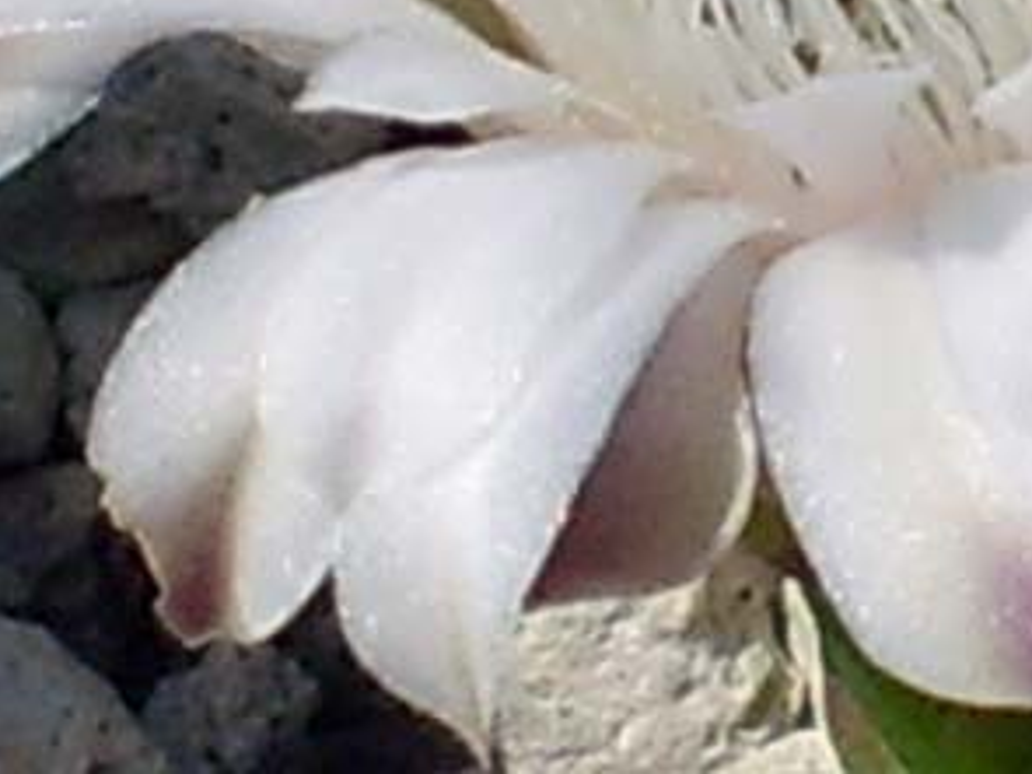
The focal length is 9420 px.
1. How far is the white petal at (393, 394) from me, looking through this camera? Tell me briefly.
The z-distance from the camera to the white petal at (393, 394) is 196 mm.
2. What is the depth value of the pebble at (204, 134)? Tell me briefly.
Looking through the camera, the pebble at (204, 134) is about 282 mm away.
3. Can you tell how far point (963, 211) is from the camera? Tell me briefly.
From the viewpoint of this photo, point (963, 211) is 201 mm away.
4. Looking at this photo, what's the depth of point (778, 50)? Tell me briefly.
The distance between the lens and point (778, 50) is 211 mm.
